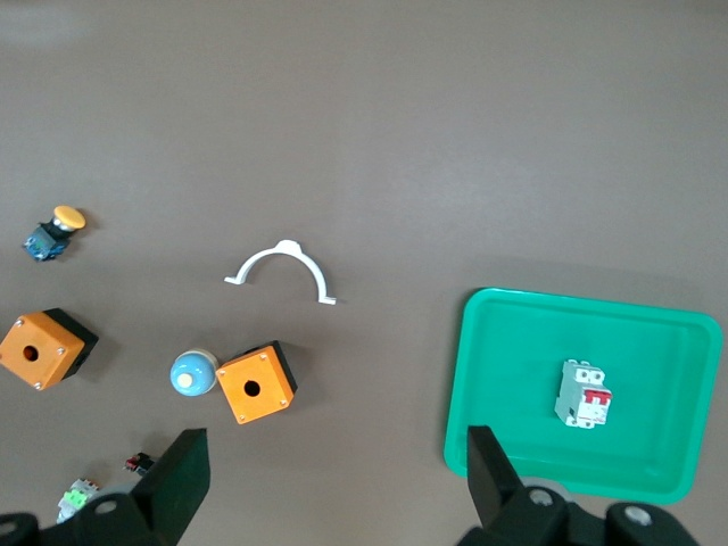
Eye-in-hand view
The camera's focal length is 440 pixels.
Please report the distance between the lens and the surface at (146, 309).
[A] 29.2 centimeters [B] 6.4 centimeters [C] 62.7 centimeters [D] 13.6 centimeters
[C]

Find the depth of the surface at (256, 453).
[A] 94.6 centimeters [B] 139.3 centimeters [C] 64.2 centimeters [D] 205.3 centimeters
[C]

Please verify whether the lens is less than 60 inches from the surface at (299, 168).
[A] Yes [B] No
[A]

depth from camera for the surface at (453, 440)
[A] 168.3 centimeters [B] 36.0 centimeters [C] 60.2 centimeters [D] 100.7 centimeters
[C]

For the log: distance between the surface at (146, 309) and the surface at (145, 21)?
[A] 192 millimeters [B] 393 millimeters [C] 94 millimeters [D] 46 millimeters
[B]

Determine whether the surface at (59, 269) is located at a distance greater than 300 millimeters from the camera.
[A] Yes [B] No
[A]

